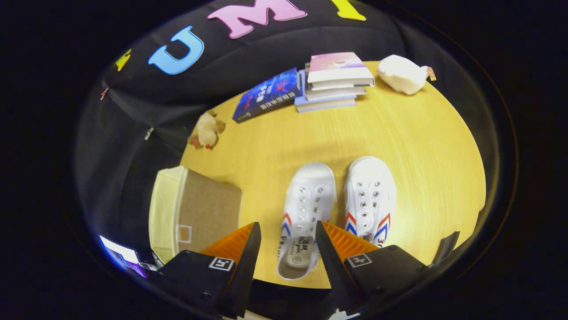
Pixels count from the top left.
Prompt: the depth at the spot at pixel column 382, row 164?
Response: 204 mm

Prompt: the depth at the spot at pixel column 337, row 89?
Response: 292 mm

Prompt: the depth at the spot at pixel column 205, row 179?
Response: 252 mm

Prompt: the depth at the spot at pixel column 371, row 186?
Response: 194 mm

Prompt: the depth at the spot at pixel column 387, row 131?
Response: 256 mm

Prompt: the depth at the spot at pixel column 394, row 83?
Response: 248 mm

